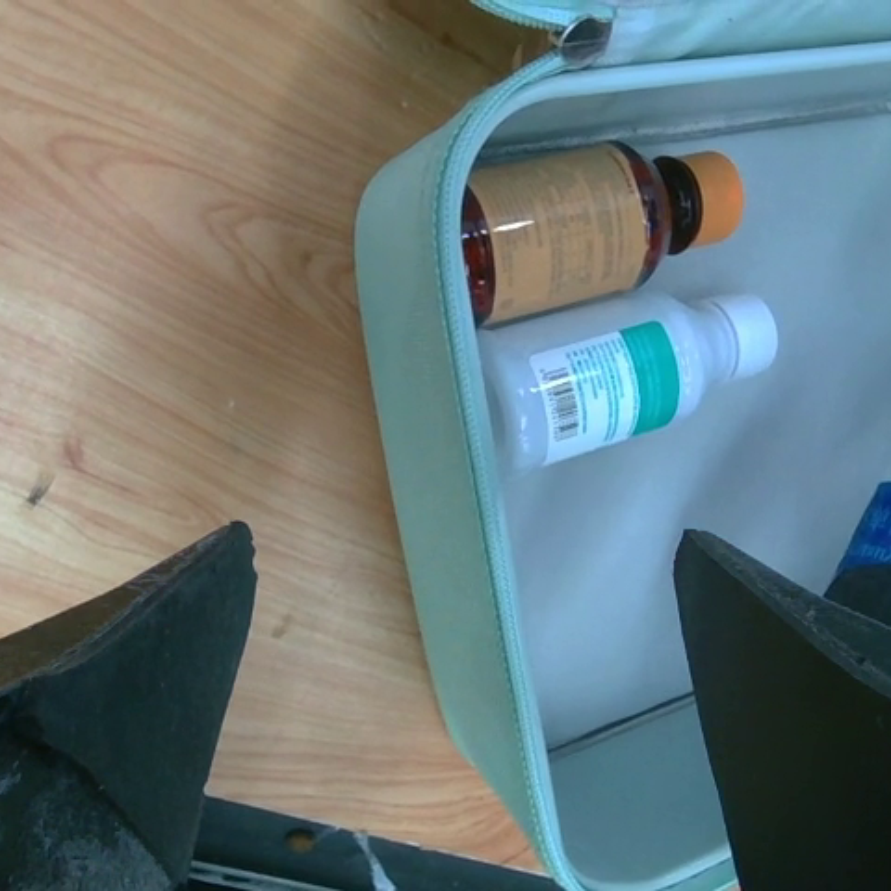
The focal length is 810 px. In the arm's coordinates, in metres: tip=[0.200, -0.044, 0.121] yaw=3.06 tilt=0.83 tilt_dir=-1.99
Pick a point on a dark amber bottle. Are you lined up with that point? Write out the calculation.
Dark amber bottle: at (580, 214)
Spot straight below the gripper: (339, 463)
Gap right in the picture ≈ 0.055 m
Gap up in the picture ≈ 0.073 m
Picture right, in the arm's axes = (cos(yaw), sin(yaw)) = (cos(3.06), sin(3.06)) = (-0.997, 0.082)
Picture up, in the arm's axes = (-sin(yaw), cos(yaw)) = (-0.082, -0.997)
Move = gap right × picture right + gap up × picture up = 0.055 × (-0.997, 0.082) + 0.073 × (-0.082, -0.997) = (-0.061, -0.068) m
Target = tip + move = (0.200, -0.044) + (-0.061, -0.068) = (0.139, -0.112) m
Length of the move = √((-0.061)² + (-0.068)²) = 0.091 m
Lined up (within 0.02 m)? 0.091 ≥ 0.02, so no
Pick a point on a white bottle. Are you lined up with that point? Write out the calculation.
White bottle: at (602, 370)
Spot straight below the gripper: (339, 463)
Gap right in the picture ≈ 0.064 m
Gap up in the picture ≈ 0.031 m
Picture right, in the arm's axes = (cos(yaw), sin(yaw)) = (cos(3.06), sin(3.06)) = (-0.997, 0.082)
Picture up, in the arm's axes = (-sin(yaw), cos(yaw)) = (-0.082, -0.997)
Move = gap right × picture right + gap up × picture up = 0.064 × (-0.997, 0.082) + 0.031 × (-0.082, -0.997) = (-0.066, -0.026) m
Target = tip + move = (0.200, -0.044) + (-0.066, -0.026) = (0.134, -0.070) m
Length of the move = √((-0.066)² + (-0.026)²) = 0.071 m
Lined up (within 0.02 m)? 0.071 ≥ 0.02, so no
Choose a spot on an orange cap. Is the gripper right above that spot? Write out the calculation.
Orange cap: at (715, 171)
Spot straight below the gripper: (339, 463)
Gap right in the picture ≈ 0.106 m
Gap up in the picture ≈ 0.091 m
Picture right, in the arm's axes = (cos(yaw), sin(yaw)) = (cos(3.06), sin(3.06)) = (-0.997, 0.082)
Picture up, in the arm's axes = (-sin(yaw), cos(yaw)) = (-0.082, -0.997)
Move = gap right × picture right + gap up × picture up = 0.106 × (-0.997, 0.082) + 0.091 × (-0.082, -0.997) = (-0.113, -0.082) m
Target = tip + move = (0.200, -0.044) + (-0.113, -0.082) = (0.087, -0.126) m
Length of the move = √((-0.113)² + (-0.082)²) = 0.140 m
Lined up (within 0.02 m)? 0.140 ≥ 0.02, so no
